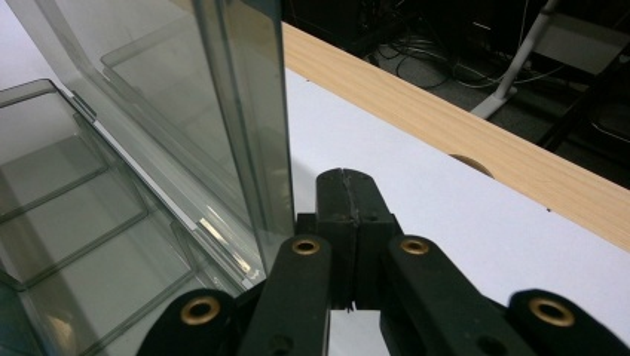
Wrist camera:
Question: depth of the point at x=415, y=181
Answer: The camera is 207 millimetres from the point at x=415, y=181.

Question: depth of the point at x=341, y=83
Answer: The camera is 321 millimetres from the point at x=341, y=83.

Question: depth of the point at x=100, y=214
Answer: The camera is 176 millimetres from the point at x=100, y=214.

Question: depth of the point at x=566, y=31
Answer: The camera is 1120 millimetres from the point at x=566, y=31.

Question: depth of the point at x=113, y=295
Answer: The camera is 147 millimetres from the point at x=113, y=295.

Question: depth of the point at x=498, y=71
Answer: The camera is 1558 millimetres from the point at x=498, y=71.

